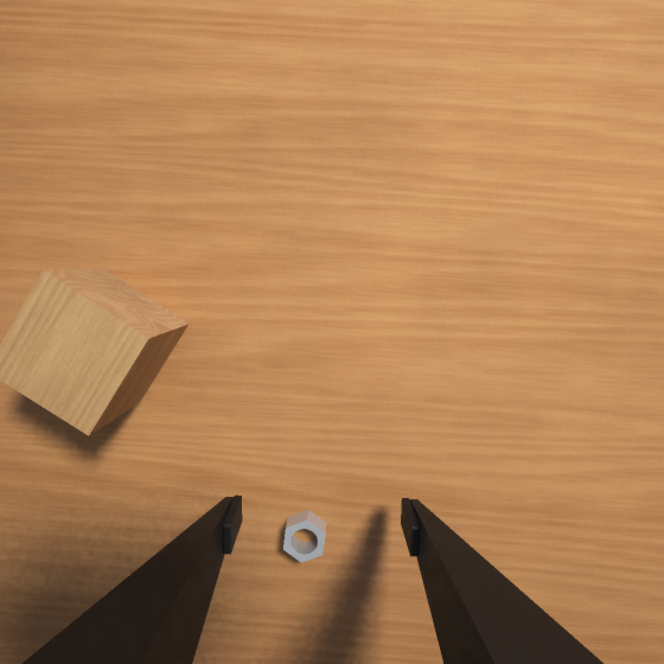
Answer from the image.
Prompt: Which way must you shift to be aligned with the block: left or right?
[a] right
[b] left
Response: b

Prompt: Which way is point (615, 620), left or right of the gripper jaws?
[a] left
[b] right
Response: b

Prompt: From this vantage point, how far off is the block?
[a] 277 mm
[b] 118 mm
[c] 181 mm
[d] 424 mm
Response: b

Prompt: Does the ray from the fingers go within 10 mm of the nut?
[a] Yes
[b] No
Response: b

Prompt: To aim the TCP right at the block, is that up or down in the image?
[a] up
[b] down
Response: a

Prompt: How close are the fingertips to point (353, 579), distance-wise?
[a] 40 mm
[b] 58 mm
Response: a

